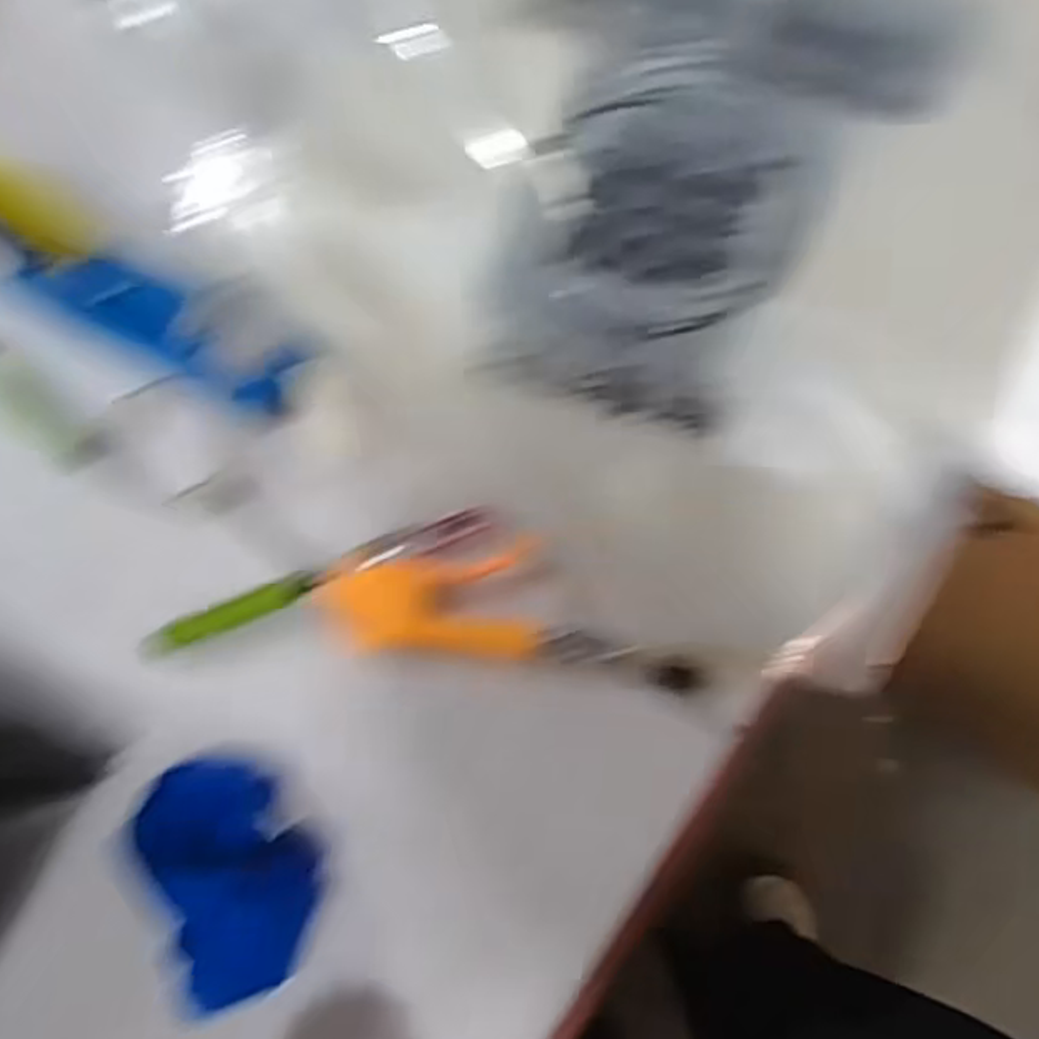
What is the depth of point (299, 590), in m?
0.624
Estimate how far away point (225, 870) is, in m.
0.553
